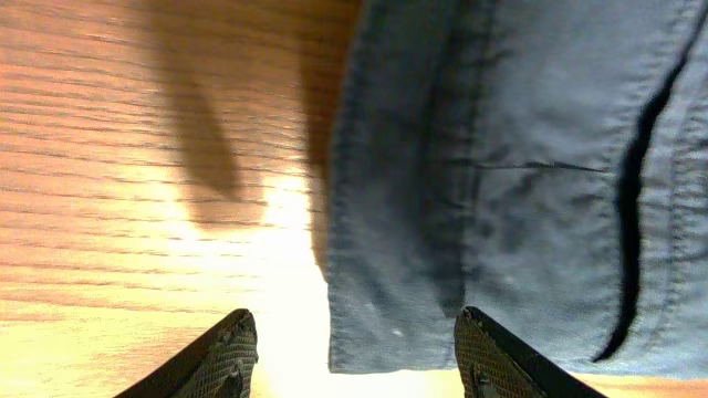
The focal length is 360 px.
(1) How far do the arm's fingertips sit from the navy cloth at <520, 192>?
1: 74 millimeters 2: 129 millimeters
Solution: 1
